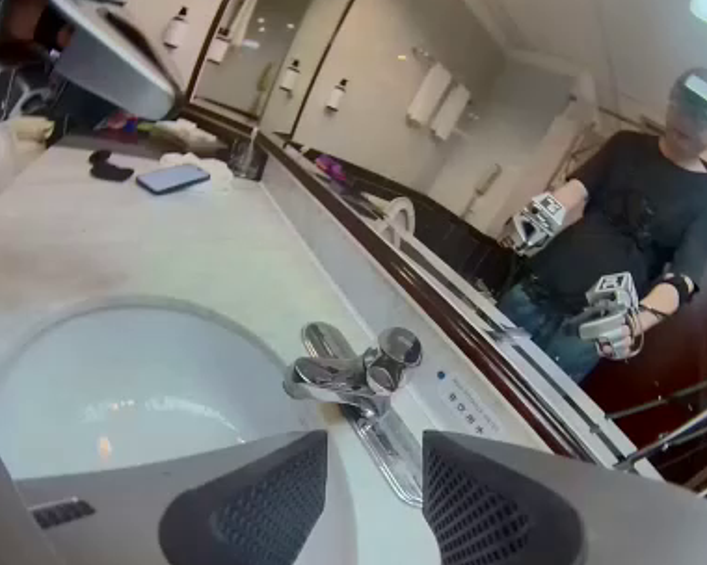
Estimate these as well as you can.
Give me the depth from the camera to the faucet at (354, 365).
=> The camera is separated from the faucet at (354, 365) by 27.7 centimetres.
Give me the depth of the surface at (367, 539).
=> The camera is separated from the surface at (367, 539) by 18.7 centimetres.
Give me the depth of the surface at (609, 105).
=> The camera is separated from the surface at (609, 105) by 112.2 centimetres.
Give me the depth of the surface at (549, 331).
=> The camera is separated from the surface at (549, 331) by 77.1 centimetres.
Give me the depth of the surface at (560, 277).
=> The camera is separated from the surface at (560, 277) by 73.8 centimetres.
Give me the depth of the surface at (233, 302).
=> The camera is separated from the surface at (233, 302) by 37.5 centimetres.
